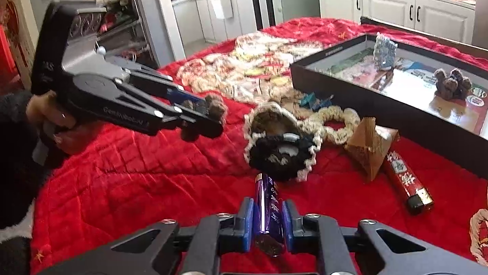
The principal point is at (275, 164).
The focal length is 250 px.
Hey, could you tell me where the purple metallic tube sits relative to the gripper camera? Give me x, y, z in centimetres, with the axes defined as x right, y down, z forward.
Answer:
(-0.2, 2.5, 14.5)
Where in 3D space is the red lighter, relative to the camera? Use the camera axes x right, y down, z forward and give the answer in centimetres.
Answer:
(12.5, 4.7, 18.1)
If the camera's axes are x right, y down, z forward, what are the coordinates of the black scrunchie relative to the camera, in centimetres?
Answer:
(-0.6, 0.9, 22.8)
